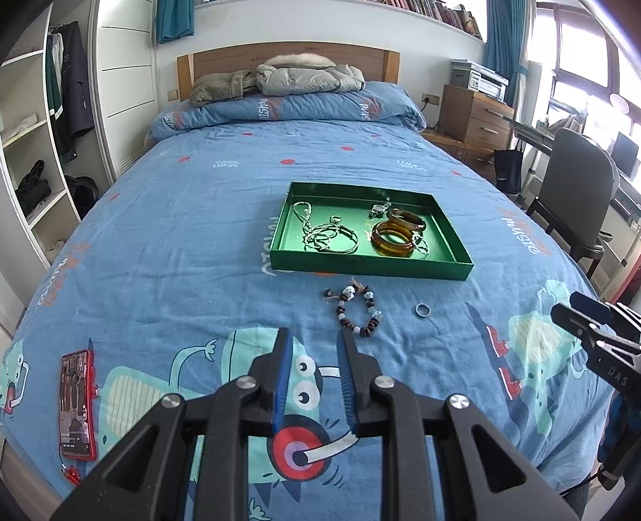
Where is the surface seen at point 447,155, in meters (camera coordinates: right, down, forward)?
(0.559, -0.464, 0.930)

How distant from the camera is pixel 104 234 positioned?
16.10 inches

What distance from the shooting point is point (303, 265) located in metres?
0.337

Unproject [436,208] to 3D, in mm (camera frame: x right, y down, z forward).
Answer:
(233, -105, 457)

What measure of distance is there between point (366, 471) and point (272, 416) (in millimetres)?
191

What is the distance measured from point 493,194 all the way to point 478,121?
48.77 inches

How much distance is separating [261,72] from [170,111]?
0.531 metres

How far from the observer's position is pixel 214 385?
0.733 ft

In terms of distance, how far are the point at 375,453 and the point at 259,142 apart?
930 mm

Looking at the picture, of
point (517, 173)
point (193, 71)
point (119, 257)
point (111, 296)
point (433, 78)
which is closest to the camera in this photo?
point (111, 296)

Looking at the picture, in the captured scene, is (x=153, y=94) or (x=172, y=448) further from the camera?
(x=153, y=94)

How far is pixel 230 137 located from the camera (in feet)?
2.968

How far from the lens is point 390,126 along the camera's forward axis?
4.021ft

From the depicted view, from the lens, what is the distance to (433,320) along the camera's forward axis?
292 mm

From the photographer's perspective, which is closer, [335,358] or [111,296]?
[335,358]

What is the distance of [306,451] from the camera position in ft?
0.611

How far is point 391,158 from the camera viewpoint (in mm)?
762

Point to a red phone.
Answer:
(77,406)
